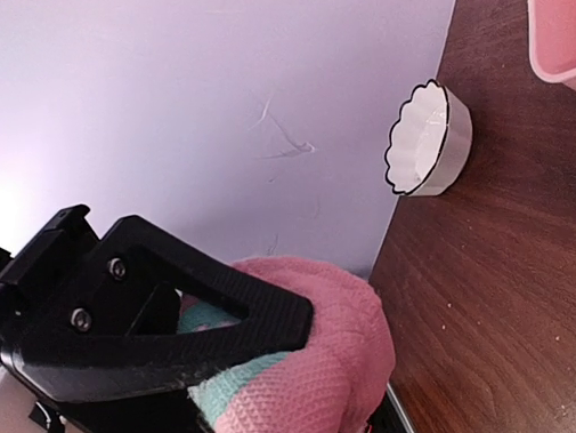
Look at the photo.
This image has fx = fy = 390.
What distance is the spot at (56, 351) from the camera at? Give it in centimeters. Roughly is fine. -> 8 cm.
What distance is the spot at (414, 231) from the camera at? Give it in centimeters. Roughly is fine. -> 47 cm.
What distance is the spot at (161, 350) from the camera at? Give it in centimeters. Roughly is fine. -> 9 cm.
What distance is the spot at (155, 45) from the camera at? Give it in centimeters. Roughly is fine. -> 50 cm.
What distance is the spot at (446, 166) from the camera at? Give it in centimeters. Roughly is fine. -> 38 cm.
What distance is the spot at (58, 177) from the camera at? Give it in centimeters. Roughly is fine. -> 53 cm.
Give me the range from the camera to the spot at (569, 33). Give it in centimeters. Roughly is fine. -> 20 cm.
